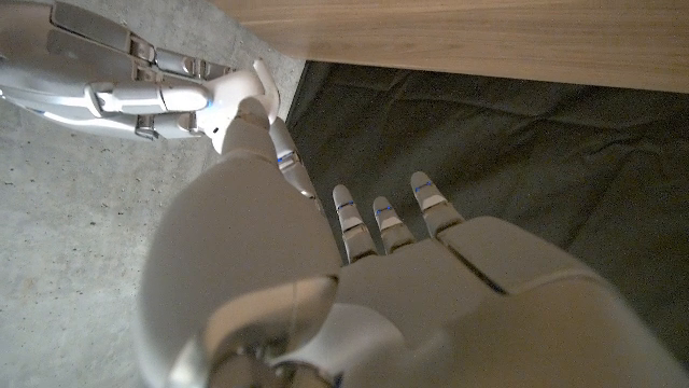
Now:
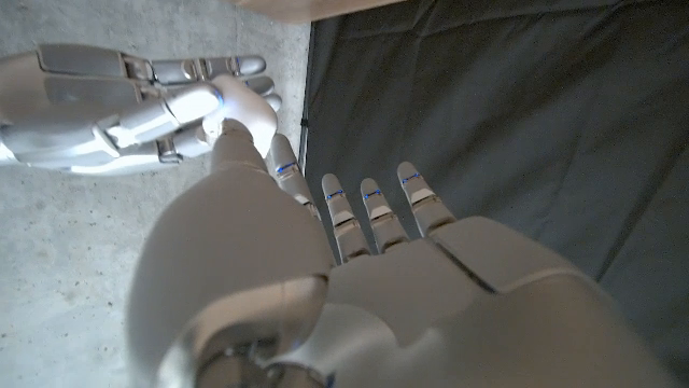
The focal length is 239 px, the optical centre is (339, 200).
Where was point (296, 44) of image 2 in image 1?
[288, 75]
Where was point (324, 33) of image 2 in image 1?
[314, 74]
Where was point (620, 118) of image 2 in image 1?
[532, 203]
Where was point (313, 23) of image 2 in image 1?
[307, 62]
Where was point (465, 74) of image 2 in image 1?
[424, 139]
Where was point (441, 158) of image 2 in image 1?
[395, 206]
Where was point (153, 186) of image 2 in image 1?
[99, 163]
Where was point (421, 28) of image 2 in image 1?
[395, 93]
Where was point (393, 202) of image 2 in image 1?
hidden
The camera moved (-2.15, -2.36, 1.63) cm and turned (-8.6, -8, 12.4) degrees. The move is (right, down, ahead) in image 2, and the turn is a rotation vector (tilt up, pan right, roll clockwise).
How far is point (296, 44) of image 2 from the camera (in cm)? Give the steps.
Same point in image 1: (288, 75)
Lens distortion: small, but non-square pixels can throw off triangulation
Depth by eye ≈ 78.6 cm
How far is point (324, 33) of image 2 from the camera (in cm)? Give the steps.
Same point in image 1: (314, 74)
Lens distortion: small, but non-square pixels can throw off triangulation
Depth by eye ≈ 69.7 cm
